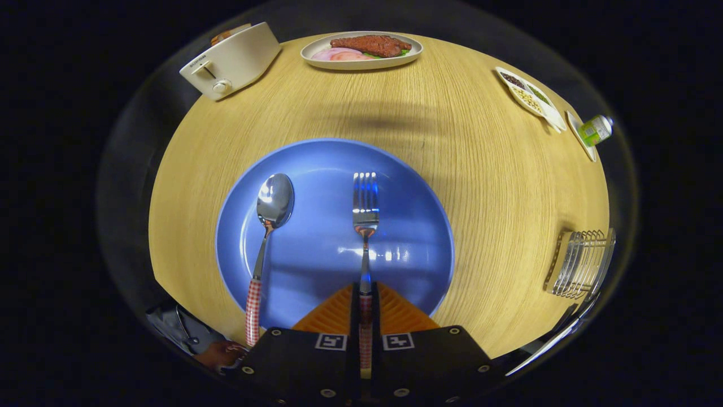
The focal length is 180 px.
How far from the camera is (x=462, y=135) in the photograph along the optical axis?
16.9cm

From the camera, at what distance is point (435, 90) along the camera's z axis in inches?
6.99

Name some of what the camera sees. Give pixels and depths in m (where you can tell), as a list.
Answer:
- green-labelled can [596, 129]
- round blue plate [418, 226]: 0.147 m
- round pale-wood table [497, 186]: 0.161 m
- steel fork [365, 226]: 0.150 m

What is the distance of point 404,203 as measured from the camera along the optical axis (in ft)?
0.49

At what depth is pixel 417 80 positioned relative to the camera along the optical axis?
181 millimetres

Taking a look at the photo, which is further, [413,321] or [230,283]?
[230,283]

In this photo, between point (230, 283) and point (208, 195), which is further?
point (208, 195)

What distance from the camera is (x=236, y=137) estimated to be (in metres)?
0.18

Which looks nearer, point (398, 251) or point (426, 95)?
point (398, 251)

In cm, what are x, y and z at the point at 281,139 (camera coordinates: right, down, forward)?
(-9.6, -9.2, 18.0)

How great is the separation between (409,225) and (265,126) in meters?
0.21

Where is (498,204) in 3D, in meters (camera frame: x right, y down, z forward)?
(0.140, -0.008, 0.159)

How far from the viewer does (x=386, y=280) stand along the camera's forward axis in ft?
0.49

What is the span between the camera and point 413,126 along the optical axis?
17.3 cm

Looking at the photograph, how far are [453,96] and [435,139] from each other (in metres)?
0.10

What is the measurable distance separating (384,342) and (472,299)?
0.14 m

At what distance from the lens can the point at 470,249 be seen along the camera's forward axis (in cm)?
15.7

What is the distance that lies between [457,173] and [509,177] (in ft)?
0.24
